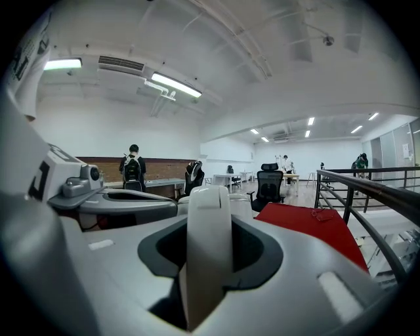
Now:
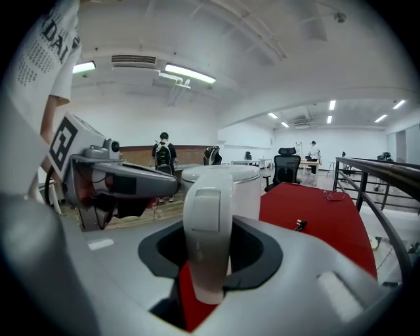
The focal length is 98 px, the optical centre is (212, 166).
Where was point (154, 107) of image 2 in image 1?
[136, 116]
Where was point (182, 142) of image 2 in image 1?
[163, 155]
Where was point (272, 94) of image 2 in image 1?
[255, 111]
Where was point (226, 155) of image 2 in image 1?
[208, 169]
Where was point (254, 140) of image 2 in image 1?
[236, 154]
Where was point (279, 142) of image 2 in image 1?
[259, 155]
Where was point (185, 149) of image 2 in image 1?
[166, 163]
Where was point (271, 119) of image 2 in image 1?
[252, 134]
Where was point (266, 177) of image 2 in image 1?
[250, 193]
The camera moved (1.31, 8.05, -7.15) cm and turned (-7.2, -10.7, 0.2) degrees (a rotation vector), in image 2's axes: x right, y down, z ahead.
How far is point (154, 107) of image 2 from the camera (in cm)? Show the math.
In image 1: (136, 116)
Lens distortion: too large to triangulate
Estimated depth ≈ 236.4 cm
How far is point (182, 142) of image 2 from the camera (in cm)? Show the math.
In image 1: (163, 155)
Lens distortion: small
Without the rotation = (163, 155) rotated by (7.2, 10.7, -0.2) degrees = (183, 144)
Parallax in y = 144 − 142 = 2 px, too small to triangulate
Estimated depth ≈ 296.7 cm
